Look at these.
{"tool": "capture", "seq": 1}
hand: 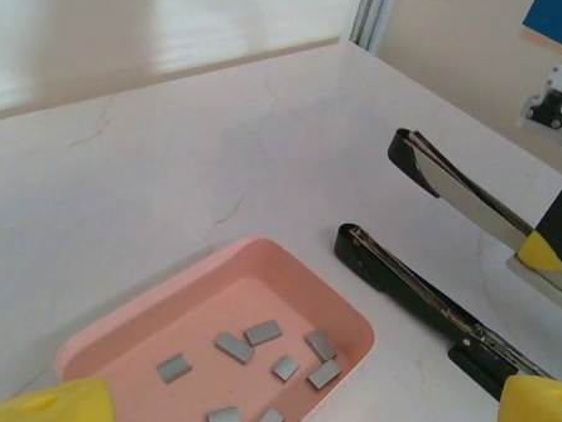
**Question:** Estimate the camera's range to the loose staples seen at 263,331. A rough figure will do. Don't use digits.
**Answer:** Thirty-seven centimetres.

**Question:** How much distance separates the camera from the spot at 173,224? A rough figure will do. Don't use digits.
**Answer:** Forty-four centimetres.

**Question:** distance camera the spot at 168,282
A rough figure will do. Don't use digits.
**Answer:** Thirty-five centimetres.

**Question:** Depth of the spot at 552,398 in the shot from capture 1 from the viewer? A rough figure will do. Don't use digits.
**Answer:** Eight centimetres.

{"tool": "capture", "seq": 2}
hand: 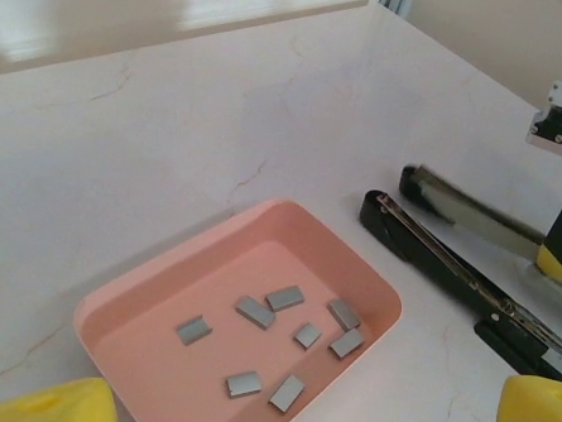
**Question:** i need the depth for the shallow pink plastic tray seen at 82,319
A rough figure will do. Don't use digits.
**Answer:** Twenty-nine centimetres.

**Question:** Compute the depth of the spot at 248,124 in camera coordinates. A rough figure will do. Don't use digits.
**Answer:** Fifty centimetres.

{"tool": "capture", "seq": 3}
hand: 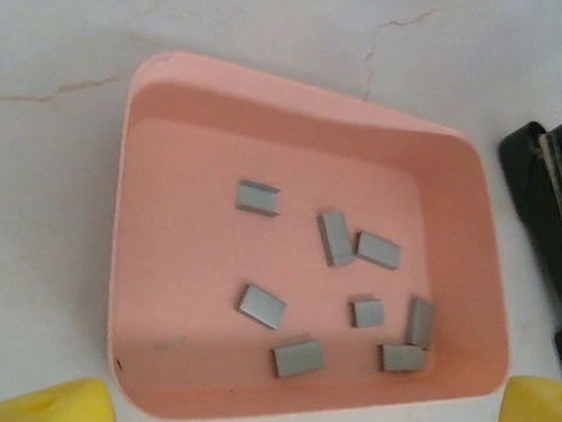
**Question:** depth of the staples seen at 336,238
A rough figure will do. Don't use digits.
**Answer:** Twenty-five centimetres.

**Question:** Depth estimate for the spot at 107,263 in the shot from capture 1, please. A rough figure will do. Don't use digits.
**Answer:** Forty centimetres.

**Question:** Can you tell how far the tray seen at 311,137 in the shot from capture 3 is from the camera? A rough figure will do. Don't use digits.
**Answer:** Twenty-five centimetres.

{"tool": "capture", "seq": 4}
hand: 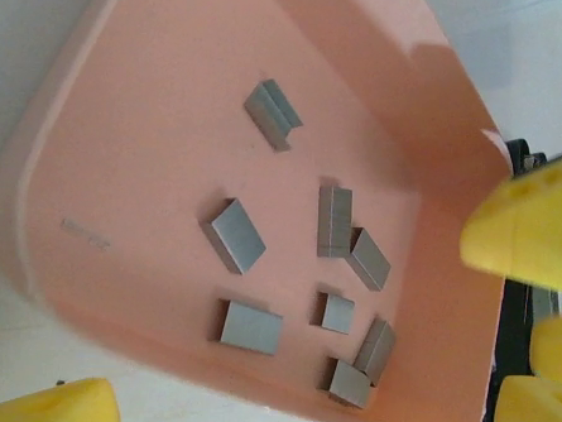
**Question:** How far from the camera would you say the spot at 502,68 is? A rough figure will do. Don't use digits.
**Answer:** Thirty-four centimetres.

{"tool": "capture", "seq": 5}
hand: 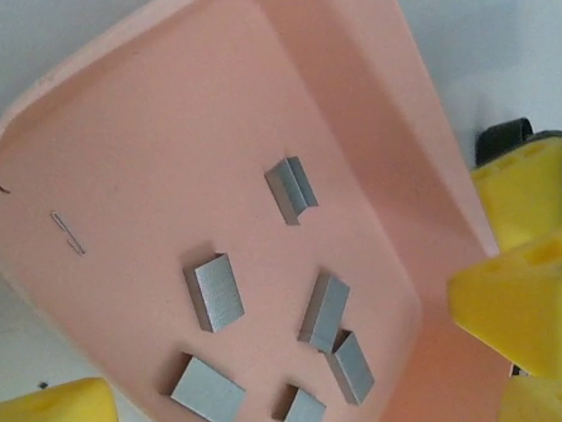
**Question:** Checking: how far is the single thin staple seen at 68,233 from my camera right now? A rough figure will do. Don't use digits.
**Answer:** Twelve centimetres.

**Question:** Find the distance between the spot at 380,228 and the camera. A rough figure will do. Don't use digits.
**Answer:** Twenty-one centimetres.

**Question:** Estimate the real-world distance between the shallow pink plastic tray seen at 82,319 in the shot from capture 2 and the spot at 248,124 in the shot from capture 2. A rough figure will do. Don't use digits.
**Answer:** Twenty-seven centimetres.

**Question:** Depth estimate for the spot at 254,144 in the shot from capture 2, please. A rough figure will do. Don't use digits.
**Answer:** Forty-eight centimetres.

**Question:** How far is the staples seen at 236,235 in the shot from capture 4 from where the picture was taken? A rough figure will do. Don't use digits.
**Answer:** Fifteen centimetres.

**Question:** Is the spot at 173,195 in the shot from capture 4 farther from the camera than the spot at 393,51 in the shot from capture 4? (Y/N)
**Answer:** N.

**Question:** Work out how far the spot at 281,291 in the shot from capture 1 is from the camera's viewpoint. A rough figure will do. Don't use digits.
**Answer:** Forty centimetres.

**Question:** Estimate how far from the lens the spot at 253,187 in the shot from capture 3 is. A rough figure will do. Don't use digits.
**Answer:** Twenty-three centimetres.

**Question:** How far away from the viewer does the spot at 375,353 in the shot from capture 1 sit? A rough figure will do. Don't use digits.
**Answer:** Thirty-nine centimetres.

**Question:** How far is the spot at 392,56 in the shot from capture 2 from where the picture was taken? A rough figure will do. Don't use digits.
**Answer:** Sixty-seven centimetres.

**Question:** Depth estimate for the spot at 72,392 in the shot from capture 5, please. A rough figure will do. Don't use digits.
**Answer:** Eight centimetres.

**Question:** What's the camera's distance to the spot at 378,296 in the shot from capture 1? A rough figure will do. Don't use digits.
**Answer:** Forty-three centimetres.

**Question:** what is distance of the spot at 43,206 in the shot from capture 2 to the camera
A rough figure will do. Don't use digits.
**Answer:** Thirty-eight centimetres.

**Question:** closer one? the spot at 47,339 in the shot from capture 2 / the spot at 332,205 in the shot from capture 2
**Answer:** The spot at 47,339 in the shot from capture 2.

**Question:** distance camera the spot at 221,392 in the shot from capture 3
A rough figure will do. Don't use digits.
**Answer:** Twenty centimetres.

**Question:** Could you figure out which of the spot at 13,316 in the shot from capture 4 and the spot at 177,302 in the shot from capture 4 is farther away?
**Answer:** The spot at 177,302 in the shot from capture 4.

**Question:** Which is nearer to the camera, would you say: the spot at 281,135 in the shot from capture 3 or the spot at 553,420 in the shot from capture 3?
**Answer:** The spot at 553,420 in the shot from capture 3.

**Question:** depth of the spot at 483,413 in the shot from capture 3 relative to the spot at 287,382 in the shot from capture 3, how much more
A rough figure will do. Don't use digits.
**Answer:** Five centimetres.

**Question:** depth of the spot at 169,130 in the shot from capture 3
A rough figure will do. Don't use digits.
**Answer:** Twenty-two centimetres.

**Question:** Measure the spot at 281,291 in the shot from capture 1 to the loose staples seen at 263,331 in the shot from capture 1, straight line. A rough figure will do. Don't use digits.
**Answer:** Four centimetres.

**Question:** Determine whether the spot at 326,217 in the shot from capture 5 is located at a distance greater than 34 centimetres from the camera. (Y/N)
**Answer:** N.

